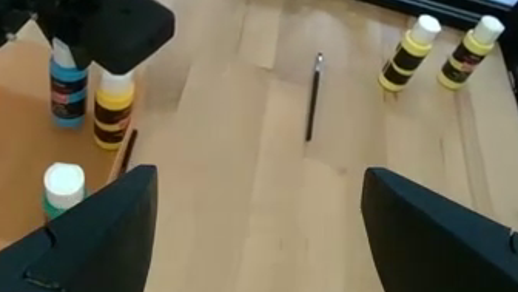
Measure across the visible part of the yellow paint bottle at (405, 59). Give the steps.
True size: about 10.0 cm
Endpoints: (387, 88), (433, 17)
Size in the image = sqrt((433 - 387)^2 + (88 - 17)^2) = 85 px
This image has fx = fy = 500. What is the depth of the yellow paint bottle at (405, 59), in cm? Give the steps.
Distance = focal length * true size / size in the image = 500 * 10.0 / 85 = 58.8 cm
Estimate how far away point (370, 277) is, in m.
0.451
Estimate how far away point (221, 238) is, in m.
0.447
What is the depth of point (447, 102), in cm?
62.3
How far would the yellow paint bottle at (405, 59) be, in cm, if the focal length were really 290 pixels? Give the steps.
Distance = focal length * true size / size in the image = 290 * 10.0 / 85 = 34.1 cm
